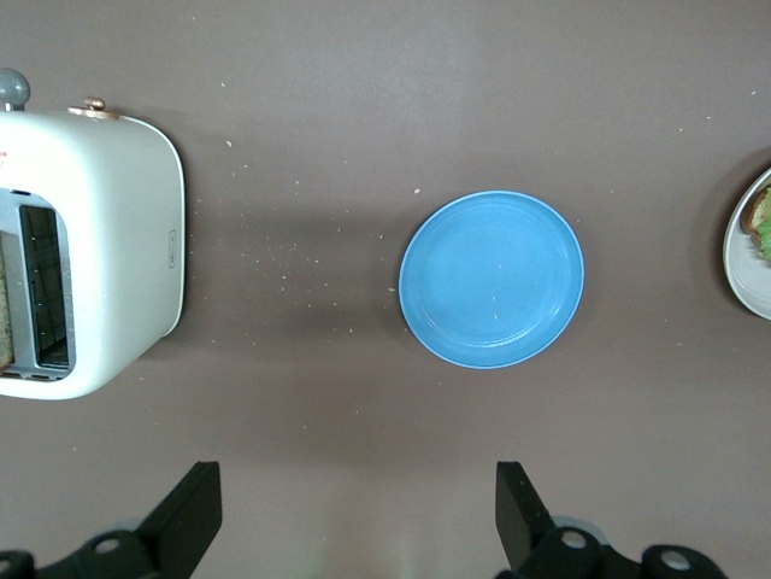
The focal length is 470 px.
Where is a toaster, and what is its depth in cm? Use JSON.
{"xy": [92, 183], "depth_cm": 33.0}
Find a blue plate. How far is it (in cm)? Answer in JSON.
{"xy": [490, 278], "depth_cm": 51.8}
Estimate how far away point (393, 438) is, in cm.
58.7
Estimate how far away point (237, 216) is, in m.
0.495
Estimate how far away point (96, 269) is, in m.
0.346
